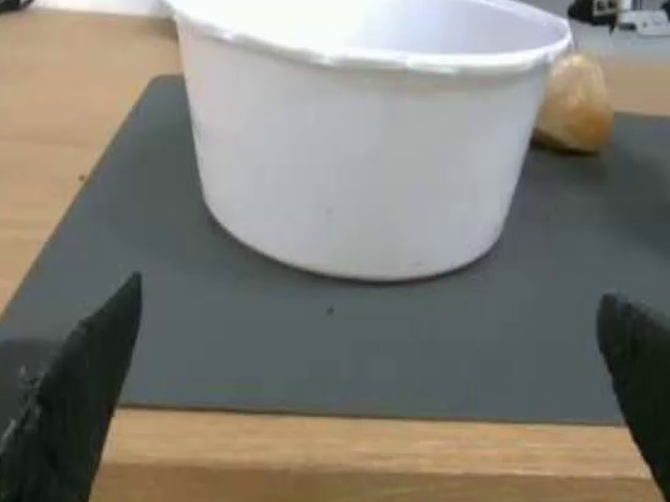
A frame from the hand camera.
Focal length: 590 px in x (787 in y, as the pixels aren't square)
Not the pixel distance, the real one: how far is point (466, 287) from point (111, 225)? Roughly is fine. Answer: About 21 cm.
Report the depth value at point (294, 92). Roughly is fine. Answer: About 27 cm.
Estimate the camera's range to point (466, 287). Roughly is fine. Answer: About 34 cm.
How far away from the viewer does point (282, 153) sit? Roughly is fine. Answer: About 29 cm.
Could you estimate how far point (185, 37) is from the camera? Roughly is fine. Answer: About 30 cm.
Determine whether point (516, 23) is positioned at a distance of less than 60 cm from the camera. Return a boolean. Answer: True
